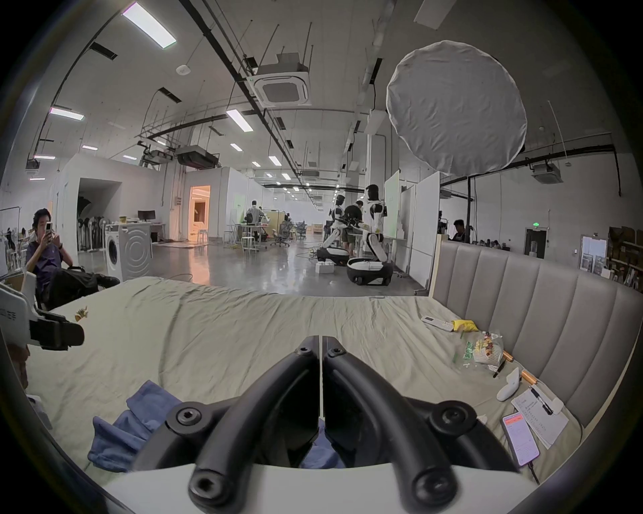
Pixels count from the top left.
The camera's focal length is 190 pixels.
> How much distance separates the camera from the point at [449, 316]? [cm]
Approximately 75.6 cm
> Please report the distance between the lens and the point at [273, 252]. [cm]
Approximately 546.7 cm
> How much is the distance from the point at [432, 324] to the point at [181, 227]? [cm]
Approximately 847.4 cm
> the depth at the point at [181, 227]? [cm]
Approximately 629.0 cm
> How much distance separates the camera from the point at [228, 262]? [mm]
Approximately 3919 mm
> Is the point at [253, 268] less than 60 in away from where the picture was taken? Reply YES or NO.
NO
